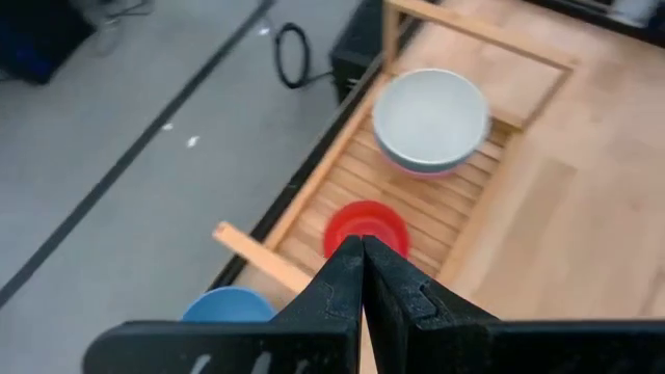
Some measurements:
Q1. Along the viewing direction, how far away is point (541,237) in millimetres? Tell me briefly.
A1. Point (541,237) sits 486 millimetres from the camera.

Q2. Point (565,162) — depth in millimetres? Tell me briefly.
A2. Along the camera's viewing axis, point (565,162) is 522 millimetres out.

Q3. Point (591,212) nearer to the lens than point (42,205)? Yes or no?
A3. yes

Q4. Going by depth from the camera, is point (382,57) the nearer one relative to point (69,139)? Yes or no?
A4. yes

